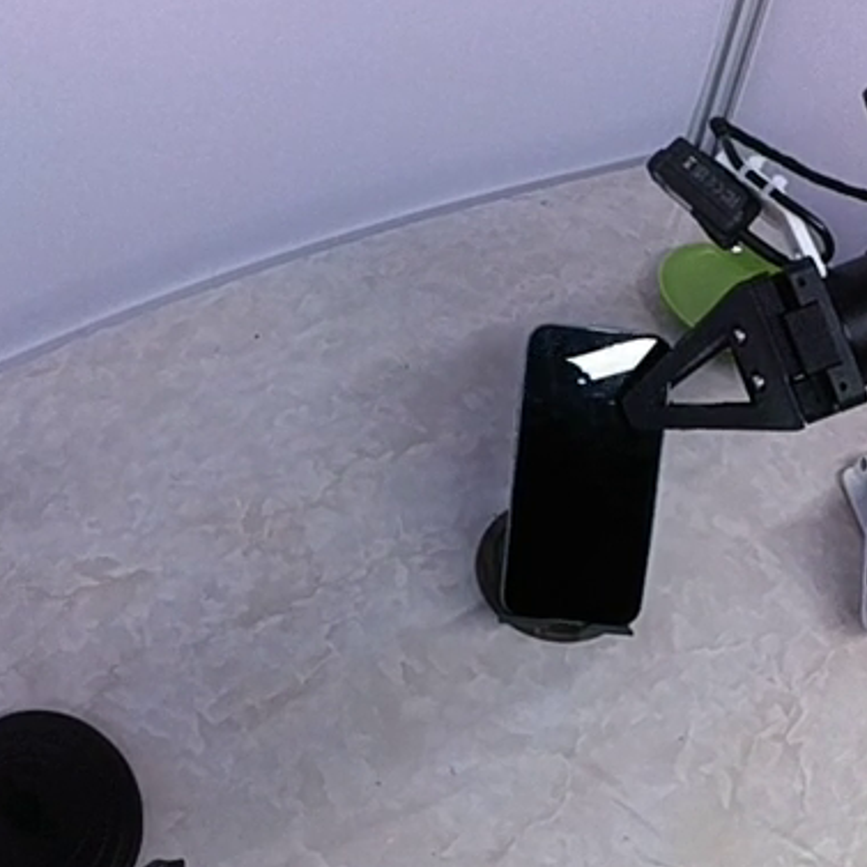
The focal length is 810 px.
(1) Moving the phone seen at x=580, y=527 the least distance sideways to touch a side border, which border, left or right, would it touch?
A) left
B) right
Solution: B)
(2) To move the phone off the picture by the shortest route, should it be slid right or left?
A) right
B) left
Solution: A)
